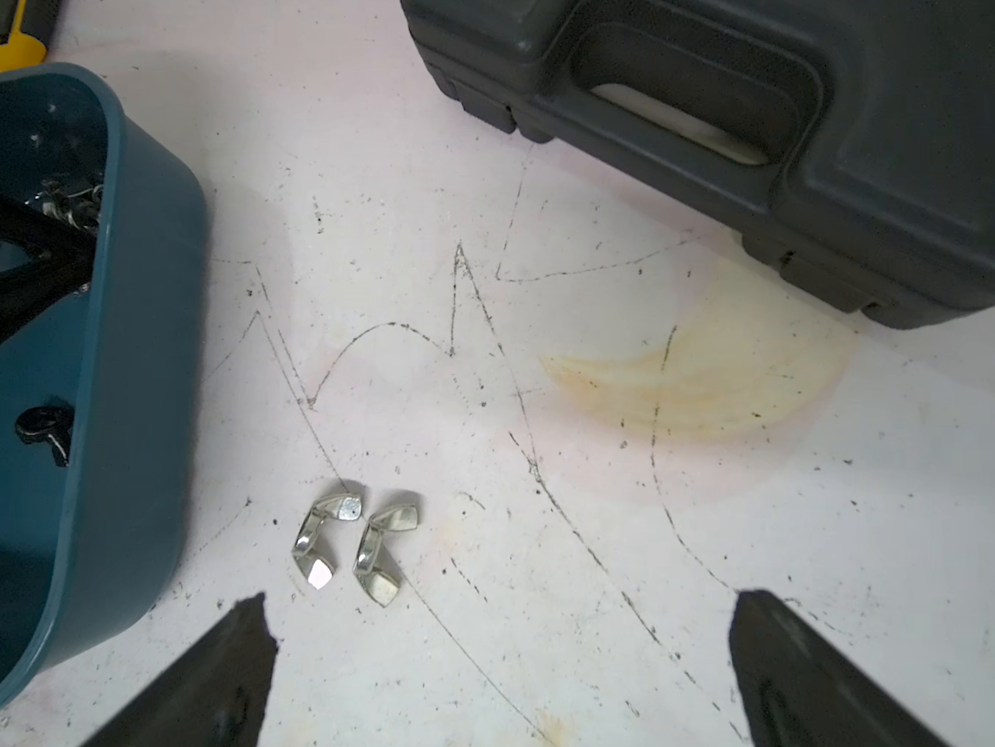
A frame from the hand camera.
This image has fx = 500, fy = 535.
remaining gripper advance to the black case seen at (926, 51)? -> 103 millimetres
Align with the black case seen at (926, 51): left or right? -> right
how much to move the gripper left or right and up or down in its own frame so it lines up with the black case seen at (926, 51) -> right 124 millimetres, up 93 millimetres
